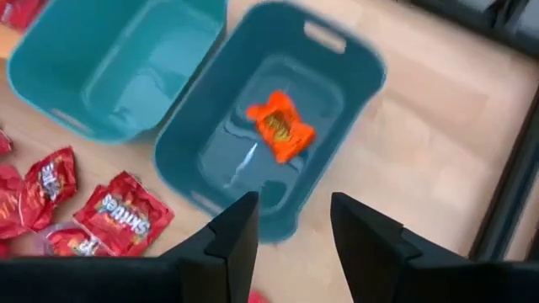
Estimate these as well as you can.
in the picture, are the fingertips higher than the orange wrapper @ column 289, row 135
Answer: No.
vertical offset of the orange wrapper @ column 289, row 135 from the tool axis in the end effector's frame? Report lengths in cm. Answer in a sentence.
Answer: For the arm to point straight at the orange wrapper @ column 289, row 135, its up/down shift in the tool frame is 2.9cm down.
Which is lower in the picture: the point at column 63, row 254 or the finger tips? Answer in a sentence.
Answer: The point at column 63, row 254 is lower in the picture.
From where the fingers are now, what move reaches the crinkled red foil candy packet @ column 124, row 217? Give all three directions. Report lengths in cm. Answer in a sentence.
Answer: The TCP reaches the crinkled red foil candy packet @ column 124, row 217 after a tool-frame translation of 16.6cm to the left, 10.8cm down and 14.7cm forward.
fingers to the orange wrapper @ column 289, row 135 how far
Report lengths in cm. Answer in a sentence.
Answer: Measured at the fingertips, my distance to the orange wrapper @ column 289, row 135 is 18.7cm.
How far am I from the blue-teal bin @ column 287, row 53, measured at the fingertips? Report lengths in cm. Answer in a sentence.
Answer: From the fingertips, the distance to the blue-teal bin @ column 287, row 53 comes to 24.4cm.
